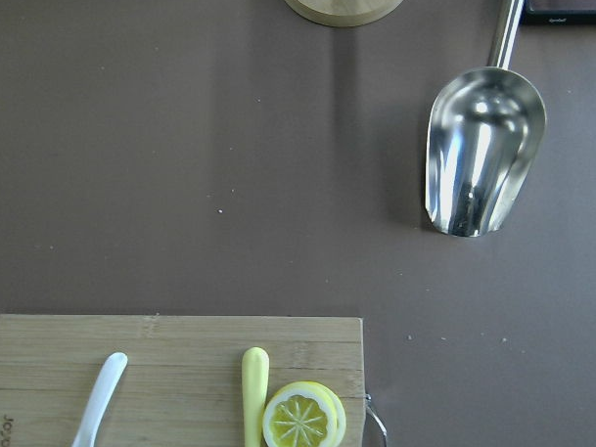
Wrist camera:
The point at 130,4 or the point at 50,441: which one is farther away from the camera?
the point at 130,4

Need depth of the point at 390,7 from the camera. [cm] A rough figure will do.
approximately 46 centimeters

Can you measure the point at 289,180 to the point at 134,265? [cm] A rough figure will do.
approximately 17 centimeters

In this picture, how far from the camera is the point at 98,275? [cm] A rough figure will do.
approximately 42 centimeters

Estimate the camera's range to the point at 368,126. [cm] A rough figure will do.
approximately 44 centimeters

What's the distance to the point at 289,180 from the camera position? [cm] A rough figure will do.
approximately 43 centimeters

